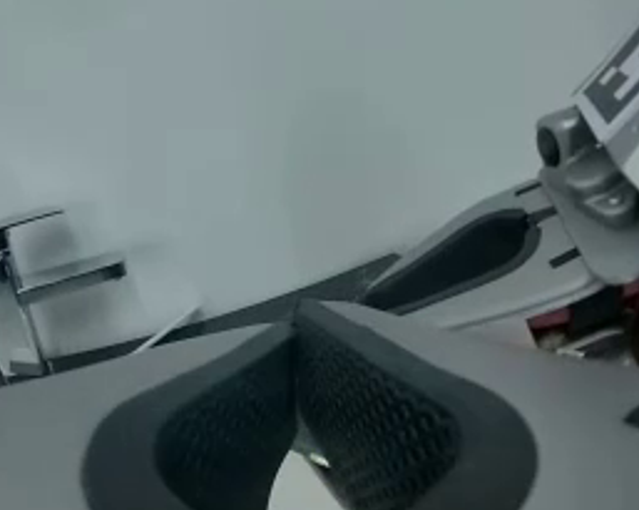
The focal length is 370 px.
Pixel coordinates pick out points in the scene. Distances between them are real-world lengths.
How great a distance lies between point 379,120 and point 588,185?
42.6 cm

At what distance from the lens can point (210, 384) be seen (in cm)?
8.3

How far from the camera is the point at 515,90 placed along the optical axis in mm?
691

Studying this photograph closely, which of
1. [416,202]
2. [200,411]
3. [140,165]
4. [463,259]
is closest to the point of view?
[200,411]

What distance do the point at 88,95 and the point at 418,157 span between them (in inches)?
19.07

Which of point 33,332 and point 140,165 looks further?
point 140,165

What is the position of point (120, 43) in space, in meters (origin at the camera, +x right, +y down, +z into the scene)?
(-0.214, -0.213, 0.320)

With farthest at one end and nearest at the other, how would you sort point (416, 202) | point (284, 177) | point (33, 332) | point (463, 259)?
1. point (416, 202)
2. point (284, 177)
3. point (33, 332)
4. point (463, 259)

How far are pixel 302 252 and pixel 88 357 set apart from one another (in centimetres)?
29.7

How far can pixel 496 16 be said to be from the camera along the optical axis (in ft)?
1.985

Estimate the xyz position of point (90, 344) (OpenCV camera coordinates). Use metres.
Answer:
(-0.262, 0.119, 0.415)

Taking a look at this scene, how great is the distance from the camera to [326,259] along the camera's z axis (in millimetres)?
551

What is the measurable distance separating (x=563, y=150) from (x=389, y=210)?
0.440 metres

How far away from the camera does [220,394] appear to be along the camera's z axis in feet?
0.278

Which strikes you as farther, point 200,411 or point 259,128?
point 259,128

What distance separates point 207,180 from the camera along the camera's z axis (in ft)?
1.399

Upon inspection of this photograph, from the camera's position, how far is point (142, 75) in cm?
34.6

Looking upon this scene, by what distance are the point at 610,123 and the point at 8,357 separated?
0.461 meters

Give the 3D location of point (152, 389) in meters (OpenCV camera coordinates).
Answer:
(-0.034, 0.030, 0.078)

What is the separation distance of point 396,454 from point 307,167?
1.427 ft

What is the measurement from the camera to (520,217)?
0.571 feet

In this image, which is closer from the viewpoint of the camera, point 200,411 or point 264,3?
point 200,411

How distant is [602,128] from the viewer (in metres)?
0.117
